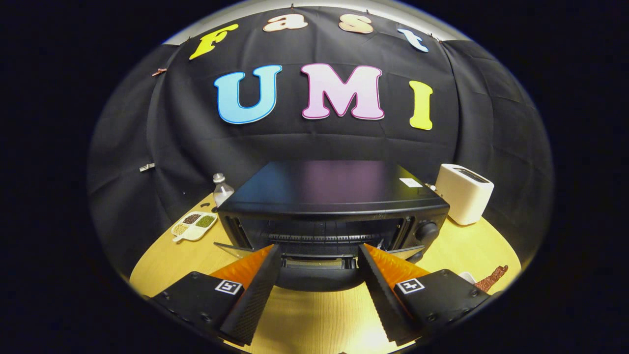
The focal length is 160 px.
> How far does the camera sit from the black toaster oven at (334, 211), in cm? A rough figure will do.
17 cm
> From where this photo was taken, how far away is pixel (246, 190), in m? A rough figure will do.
0.23 m
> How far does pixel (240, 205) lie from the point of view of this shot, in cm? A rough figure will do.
19 cm
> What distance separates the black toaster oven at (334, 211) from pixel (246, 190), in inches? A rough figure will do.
5 in
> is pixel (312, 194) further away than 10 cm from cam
Yes
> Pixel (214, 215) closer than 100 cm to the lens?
Yes
